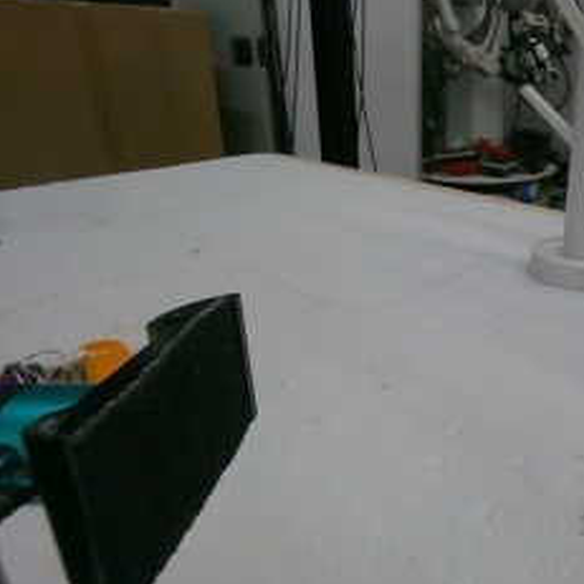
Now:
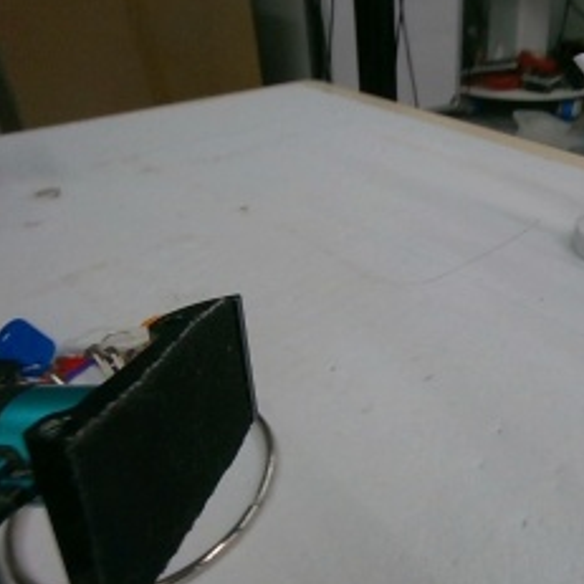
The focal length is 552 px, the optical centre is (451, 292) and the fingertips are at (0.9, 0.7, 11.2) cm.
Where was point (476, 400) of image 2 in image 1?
[435, 405]
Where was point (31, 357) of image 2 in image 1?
out of view
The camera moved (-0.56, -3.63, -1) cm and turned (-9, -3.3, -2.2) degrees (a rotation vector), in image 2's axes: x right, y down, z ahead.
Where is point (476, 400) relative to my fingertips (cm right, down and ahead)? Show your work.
Match in image 1: (435, 405)
Lens distortion: small
Corrected for the turn = (435, 405) rotated by (9, 3.3, 2.2) degrees = (464, 317)
Disparity in y = 317 - 400 = -83 px
Pixels from centre = 317 - 292 = 25 px
Depth = (focal length × move down - pixels from centre × move ahead) / disparity = (552 × (-3.63) - 25 × (-1)) / (-83) = (-2003.76 - (-25)) / (-83) = -1978.76 / (-83) = 23.8 cm
Right of the camera = (x - centre x) × depth / focal length = (476 - 451) × 23.8 / 552 = 1.1 cm
Down from the camera = (y - centre y) × depth / focal length = (400 - 292) × 23.8 / 552 = 4.7 cm
From the fingertips = (right, down, depth) - fingertips = (1.1, 4.7, 23.8) - (0.9, 0.7, 11.2) = (0.2, 4.0, 12.6) cm
Between the fingers? no
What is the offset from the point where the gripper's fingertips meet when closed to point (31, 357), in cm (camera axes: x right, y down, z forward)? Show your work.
Match in image 1: out of view, so can't triangulate
Depth ≈ 23.7 cm
Right of the camera ≈ -18.3 cm
Down from the camera ≈ 2.8 cm
From the fingertips = (right, down, depth) - fingertips = (-18.3, 2.8, 23.7) - (0.9, 0.7, 11.2) = (-19.2, 2.1, 12.5) cm
Between the fingers? no
